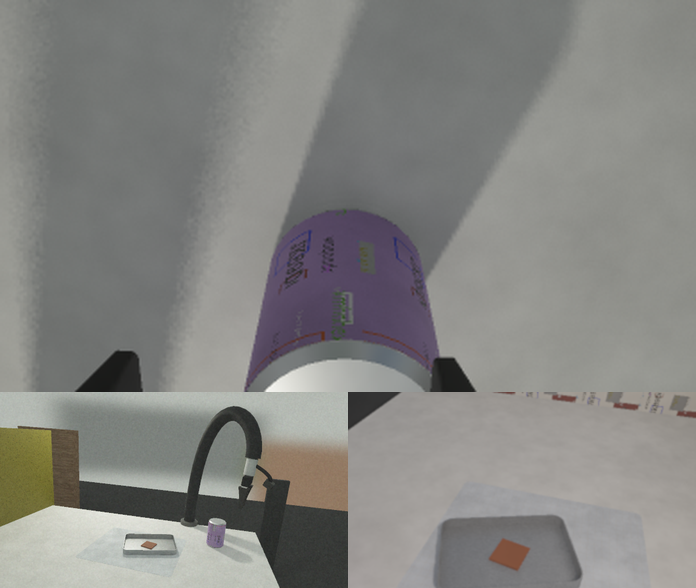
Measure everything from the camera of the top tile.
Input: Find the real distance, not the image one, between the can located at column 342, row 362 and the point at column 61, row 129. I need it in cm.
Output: Around 17.1 cm, point to point.
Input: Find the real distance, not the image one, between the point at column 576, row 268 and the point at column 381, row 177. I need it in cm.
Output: Around 10.7 cm, point to point.
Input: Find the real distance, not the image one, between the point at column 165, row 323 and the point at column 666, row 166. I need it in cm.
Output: Around 25.1 cm, point to point.
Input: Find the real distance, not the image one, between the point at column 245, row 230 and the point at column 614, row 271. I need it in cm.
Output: Around 18.0 cm, point to point.
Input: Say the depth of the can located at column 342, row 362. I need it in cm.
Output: 21.4 cm from the camera.
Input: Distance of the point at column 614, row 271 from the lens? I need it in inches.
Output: About 12.9 in.
